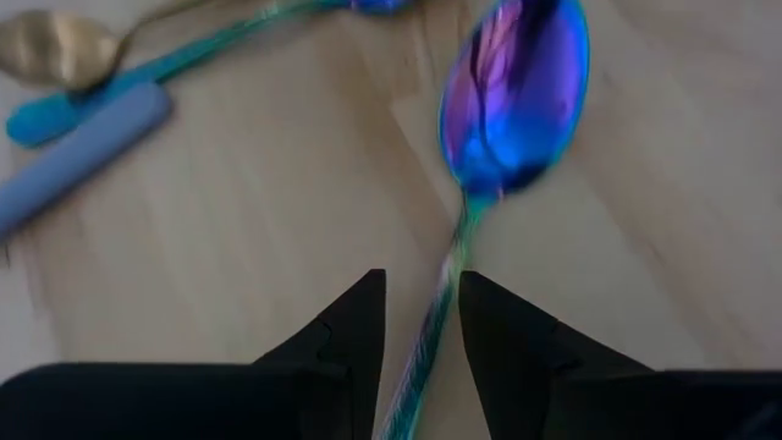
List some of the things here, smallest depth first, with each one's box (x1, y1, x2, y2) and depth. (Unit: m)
- iridescent blue purple spoon: [380, 0, 589, 440]; 0.115 m
- gold spoon: [0, 0, 208, 90]; 0.145 m
- blue handle utensil: [0, 83, 171, 242]; 0.146 m
- iridescent blue purple spoon: [6, 0, 412, 148]; 0.153 m

